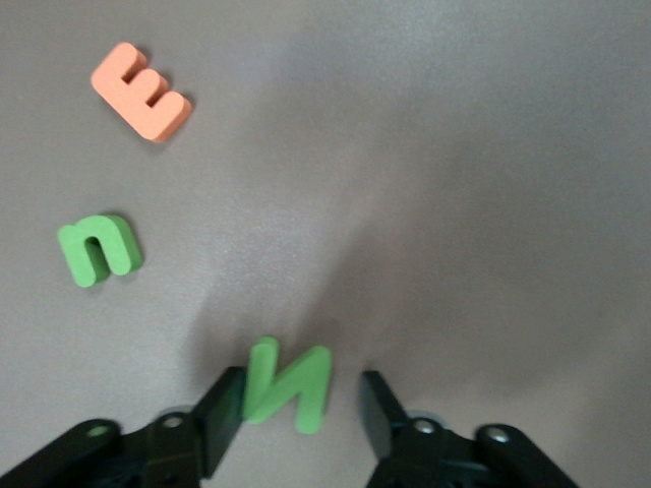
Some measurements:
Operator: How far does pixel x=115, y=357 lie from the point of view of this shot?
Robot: Approximately 15.4 cm.
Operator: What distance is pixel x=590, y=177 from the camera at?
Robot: It's 14.1 cm away.
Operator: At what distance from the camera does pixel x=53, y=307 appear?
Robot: Approximately 15.4 cm.
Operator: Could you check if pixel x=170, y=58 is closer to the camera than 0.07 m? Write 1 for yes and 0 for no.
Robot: 0
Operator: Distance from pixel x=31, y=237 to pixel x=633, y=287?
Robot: I get 22.9 cm.
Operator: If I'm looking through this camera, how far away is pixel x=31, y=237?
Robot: 15.2 cm or so.
